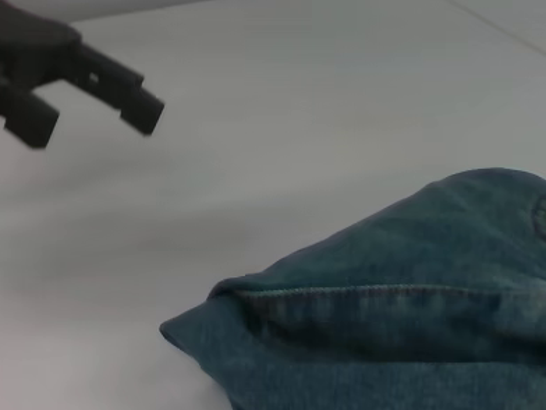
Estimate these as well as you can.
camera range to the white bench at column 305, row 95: 62.8 cm
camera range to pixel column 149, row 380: 38.6 cm
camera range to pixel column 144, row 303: 43.2 cm
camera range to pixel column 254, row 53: 70.8 cm
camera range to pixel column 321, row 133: 57.1 cm
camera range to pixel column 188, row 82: 66.4 cm
